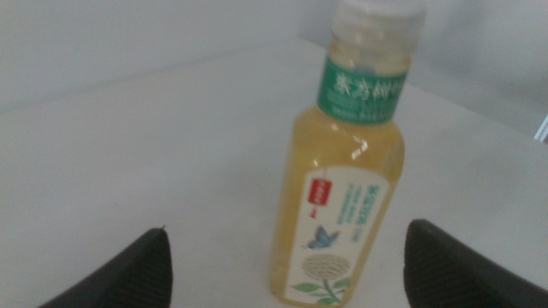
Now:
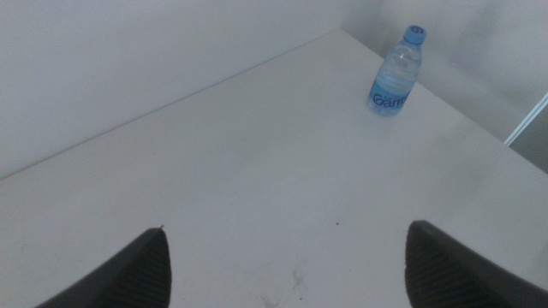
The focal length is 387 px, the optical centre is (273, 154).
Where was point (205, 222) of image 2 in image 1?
[58, 250]
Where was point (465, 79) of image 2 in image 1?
[456, 80]
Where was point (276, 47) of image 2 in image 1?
[213, 36]
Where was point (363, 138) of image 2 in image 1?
hidden
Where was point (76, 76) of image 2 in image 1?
out of view
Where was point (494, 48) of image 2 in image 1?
[489, 31]
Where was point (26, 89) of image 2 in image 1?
out of view
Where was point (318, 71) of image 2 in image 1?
[271, 70]
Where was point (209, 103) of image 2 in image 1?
[113, 99]
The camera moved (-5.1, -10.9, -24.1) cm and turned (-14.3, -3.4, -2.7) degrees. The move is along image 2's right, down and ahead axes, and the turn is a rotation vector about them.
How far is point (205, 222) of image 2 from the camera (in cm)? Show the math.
In image 1: (58, 250)
Lens distortion: small
Corrected for the turn = (58, 250) rotated by (14.3, 3.4, 2.7) degrees = (90, 141)
Parallax in x = 90 − 205 = -115 px
Pixels from centre = 90 − 273 = -183 px
Depth = (focal length × move right − pixels from centre × move ahead) ÷ parallax = (387 × (-5.1) − (-183) × (-24.1)) ÷ (-115) = (-1973.7 − 4410.3) ÷ (-115) = -6384 ÷ (-115) = 55.5 cm
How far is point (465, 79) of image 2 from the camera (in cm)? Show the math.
In image 1: (456, 80)
Lens distortion: small
Corrected for the turn = (456, 80) rotated by (14.3, 3.4, 2.7) degrees = (508, -21)
Parallax in y = -21 − 79 = -100 px
Pixels from centre = -21 − 154 = -175 px
Depth = (focal length × move down − pixels from centre × move ahead) ÷ parallax = (387 × (-10.9) − (-175) × (-24.1)) ÷ (-100) = (-4218.3 − 4217.5) ÷ (-100) = -8435.8 ÷ (-100) = 84.4 cm
